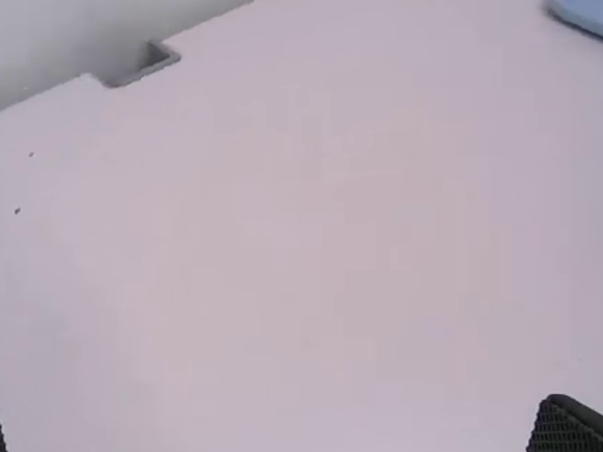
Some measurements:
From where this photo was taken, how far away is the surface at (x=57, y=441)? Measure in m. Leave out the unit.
0.227
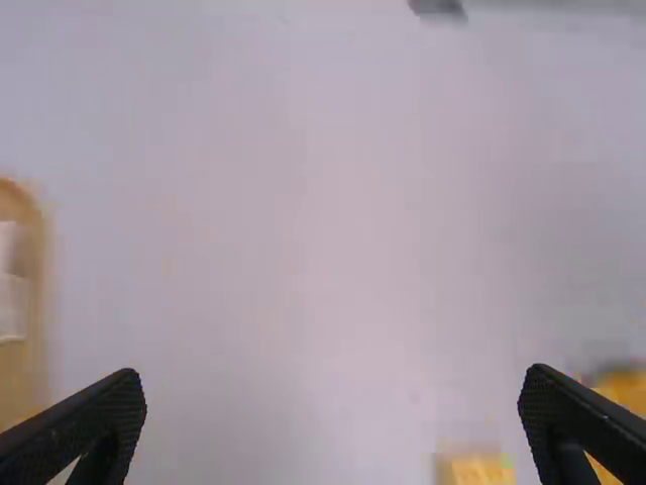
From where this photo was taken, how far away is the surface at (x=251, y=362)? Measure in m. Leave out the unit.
0.231
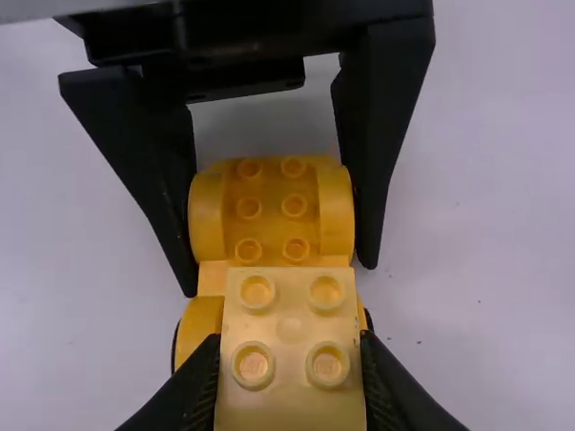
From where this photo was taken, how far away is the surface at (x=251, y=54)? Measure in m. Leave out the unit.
0.109
